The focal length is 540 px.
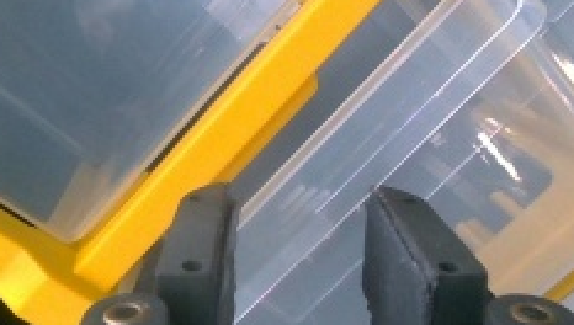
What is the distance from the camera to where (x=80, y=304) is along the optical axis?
0.13 metres

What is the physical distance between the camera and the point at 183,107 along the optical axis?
13.6 cm

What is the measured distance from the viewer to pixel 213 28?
134mm

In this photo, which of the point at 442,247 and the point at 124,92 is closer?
the point at 442,247

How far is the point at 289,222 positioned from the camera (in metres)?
0.10

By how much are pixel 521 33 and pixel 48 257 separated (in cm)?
11.7

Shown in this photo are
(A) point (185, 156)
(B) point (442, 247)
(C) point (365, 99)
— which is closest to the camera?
(B) point (442, 247)

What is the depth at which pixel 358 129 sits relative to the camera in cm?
9.9

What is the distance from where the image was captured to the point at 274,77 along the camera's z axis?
0.428 feet

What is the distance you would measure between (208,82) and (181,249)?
69 millimetres

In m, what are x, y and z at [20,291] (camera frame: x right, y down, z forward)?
(-0.068, 0.033, 0.130)

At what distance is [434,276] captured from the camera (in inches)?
2.69

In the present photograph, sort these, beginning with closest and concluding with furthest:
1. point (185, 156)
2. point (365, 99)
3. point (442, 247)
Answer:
point (442, 247)
point (365, 99)
point (185, 156)

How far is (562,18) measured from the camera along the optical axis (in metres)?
0.15

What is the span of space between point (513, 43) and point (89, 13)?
95 millimetres

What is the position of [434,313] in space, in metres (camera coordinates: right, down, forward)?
(0.019, 0.020, 0.069)

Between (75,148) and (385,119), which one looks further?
(75,148)

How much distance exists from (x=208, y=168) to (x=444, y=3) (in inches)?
2.67

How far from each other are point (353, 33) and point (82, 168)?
78 mm

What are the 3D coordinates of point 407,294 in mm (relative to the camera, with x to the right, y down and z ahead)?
(17, 19, 75)

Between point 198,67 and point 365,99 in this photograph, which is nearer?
point 365,99

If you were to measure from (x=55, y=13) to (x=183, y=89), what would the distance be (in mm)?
36

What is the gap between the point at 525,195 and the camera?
162mm
